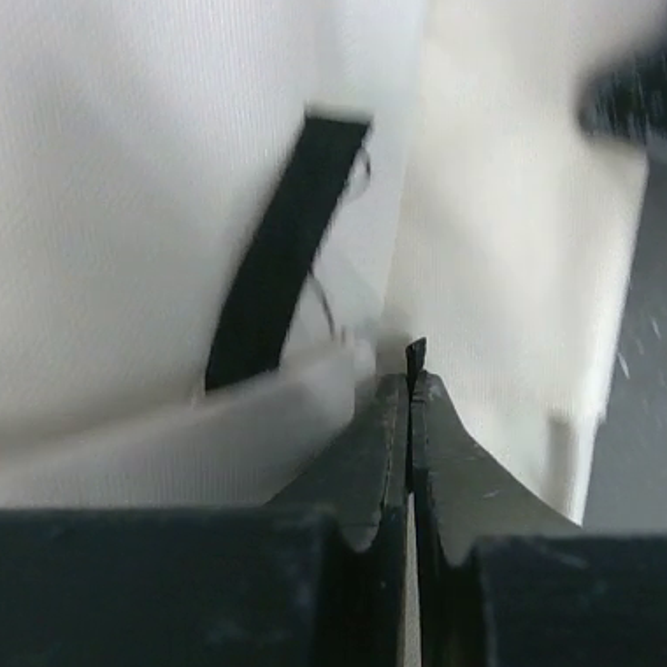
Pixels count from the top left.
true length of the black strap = 58 mm
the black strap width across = 14 mm
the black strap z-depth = 142 mm
